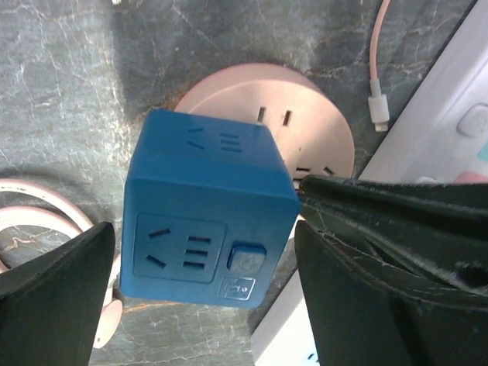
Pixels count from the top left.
- how wide the blue cube plug is?
- My estimate is 0.055m.
- Which would the camera see as farther away: the blue cube plug or the white power strip at (474,89)?
- The white power strip is farther.
- What's the 3D distance the round socket at (260,93) to the blue cube plug at (212,203)?
- Around 0.068m.
